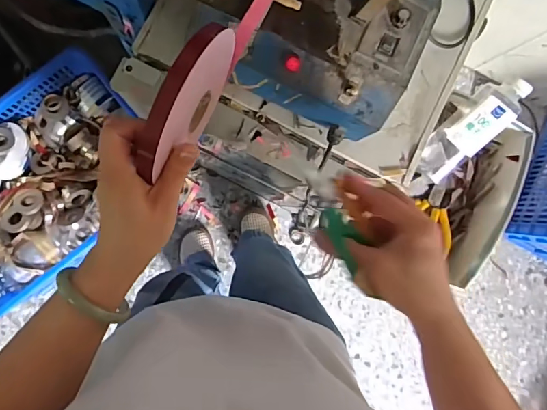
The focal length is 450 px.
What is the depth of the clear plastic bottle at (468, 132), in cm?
72.8
